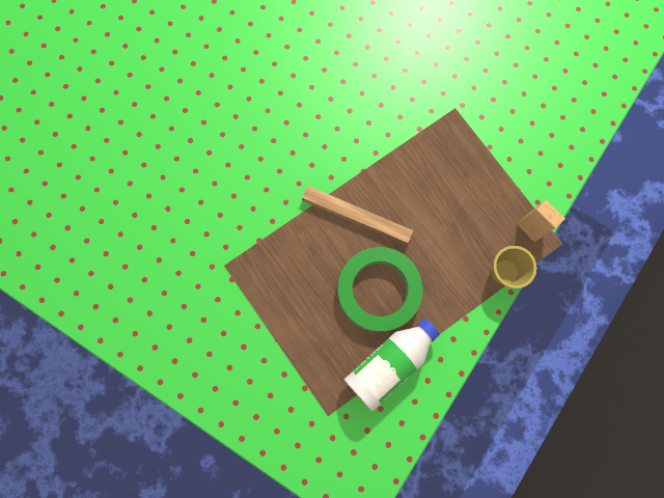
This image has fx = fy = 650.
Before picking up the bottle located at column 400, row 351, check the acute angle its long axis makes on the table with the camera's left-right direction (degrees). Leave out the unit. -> 42
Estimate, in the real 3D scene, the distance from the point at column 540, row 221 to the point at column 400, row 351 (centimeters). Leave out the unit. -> 25
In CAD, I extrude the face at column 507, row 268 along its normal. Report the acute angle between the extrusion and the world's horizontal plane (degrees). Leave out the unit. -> 89
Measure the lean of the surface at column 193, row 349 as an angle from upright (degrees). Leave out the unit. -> 90
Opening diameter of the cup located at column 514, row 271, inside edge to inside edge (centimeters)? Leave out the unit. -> 5
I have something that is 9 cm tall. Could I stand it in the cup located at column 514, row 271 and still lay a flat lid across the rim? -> No.
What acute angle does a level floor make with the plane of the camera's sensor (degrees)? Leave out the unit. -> 11
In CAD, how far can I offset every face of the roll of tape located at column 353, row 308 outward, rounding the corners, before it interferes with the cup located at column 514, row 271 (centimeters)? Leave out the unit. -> 10
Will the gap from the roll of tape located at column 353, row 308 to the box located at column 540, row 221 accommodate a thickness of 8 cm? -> Yes.
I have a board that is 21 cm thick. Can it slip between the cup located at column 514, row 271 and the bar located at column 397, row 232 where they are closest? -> No.
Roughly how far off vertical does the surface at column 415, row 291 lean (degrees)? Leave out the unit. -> 90
